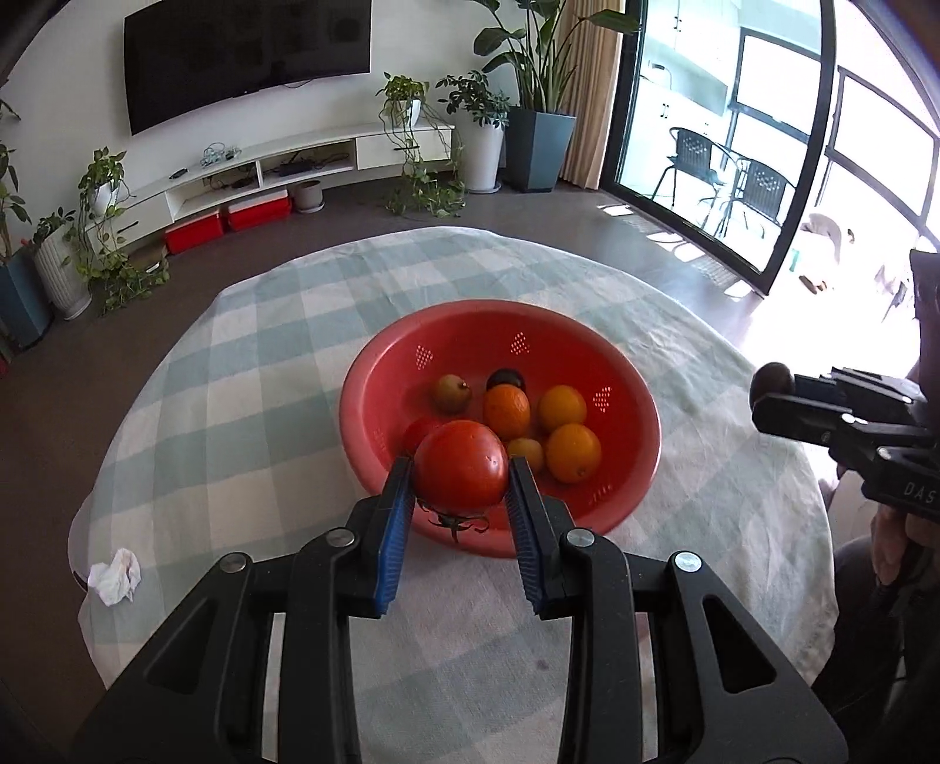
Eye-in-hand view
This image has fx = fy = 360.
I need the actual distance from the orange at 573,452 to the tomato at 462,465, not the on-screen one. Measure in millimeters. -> They're about 133 millimeters apart.
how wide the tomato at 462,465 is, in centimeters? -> It measures about 2.9 centimeters.
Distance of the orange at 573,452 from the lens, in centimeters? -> Estimated at 21.4 centimeters.
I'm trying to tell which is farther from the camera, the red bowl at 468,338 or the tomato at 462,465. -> The red bowl is more distant.
